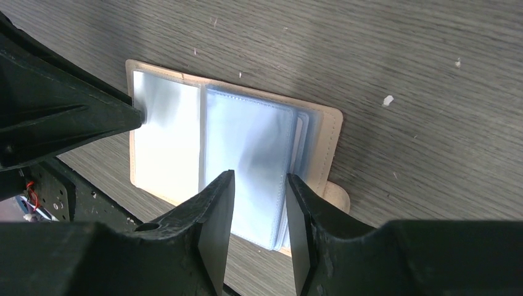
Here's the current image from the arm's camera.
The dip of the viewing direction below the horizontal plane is 56 deg.
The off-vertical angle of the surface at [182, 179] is 89 deg.
